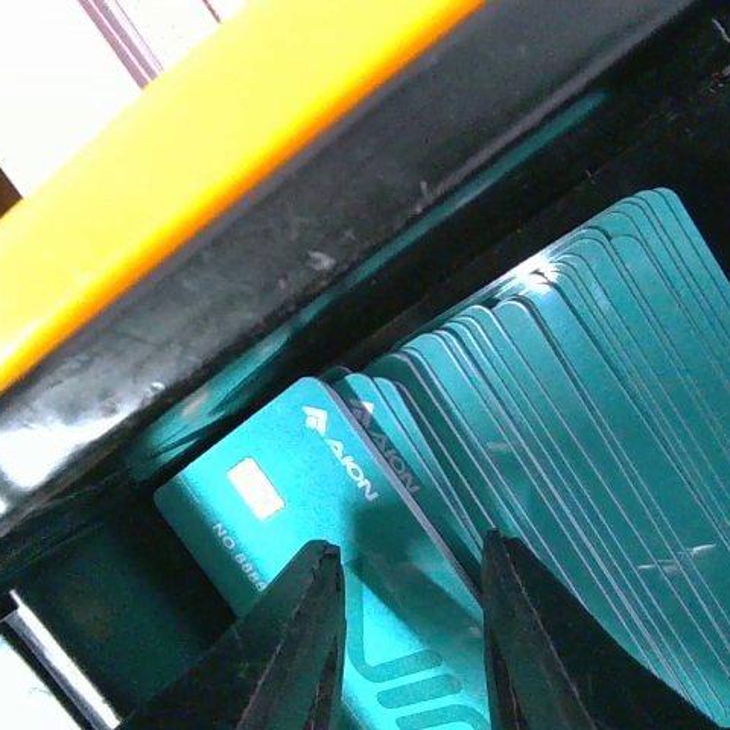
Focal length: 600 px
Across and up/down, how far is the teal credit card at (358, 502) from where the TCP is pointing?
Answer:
Left 1 centimetre, up 1 centimetre.
